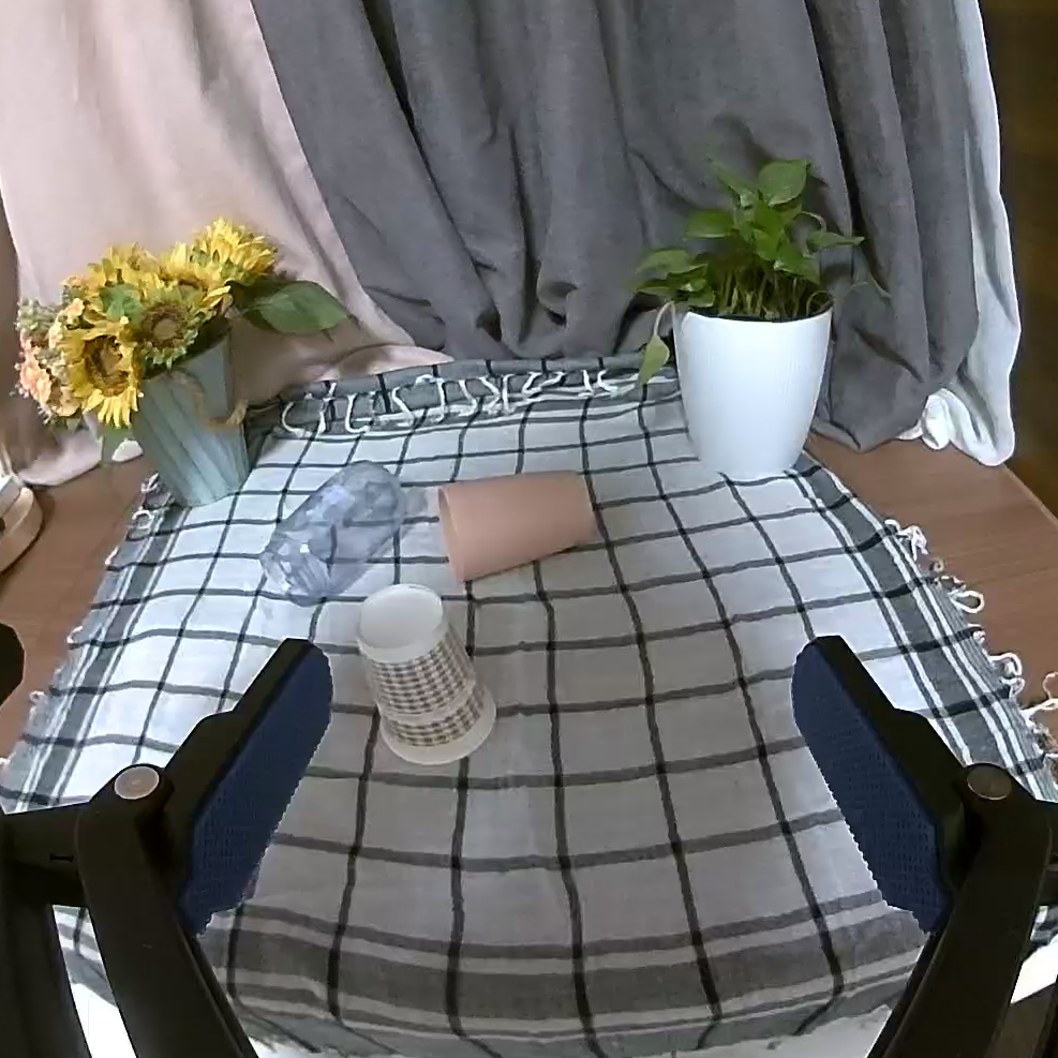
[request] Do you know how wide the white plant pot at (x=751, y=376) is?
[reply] Somewhere near 12.3 cm.
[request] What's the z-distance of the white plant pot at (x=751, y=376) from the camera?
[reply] 52.8 cm, roughly.
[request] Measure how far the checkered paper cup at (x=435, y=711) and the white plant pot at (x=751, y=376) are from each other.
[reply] Close to 35.9 cm.
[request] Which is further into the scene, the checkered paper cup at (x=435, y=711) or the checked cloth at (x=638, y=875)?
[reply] The checkered paper cup is further.
